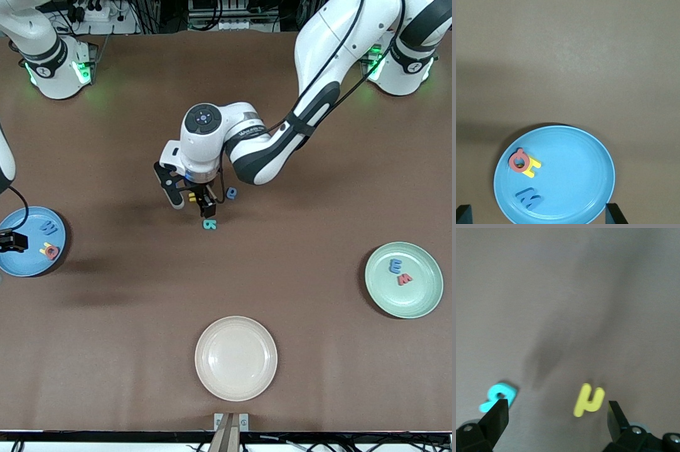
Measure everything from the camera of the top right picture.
The gap from the gripper tips to the blue plate at <582, 176> is around 9.3 inches.
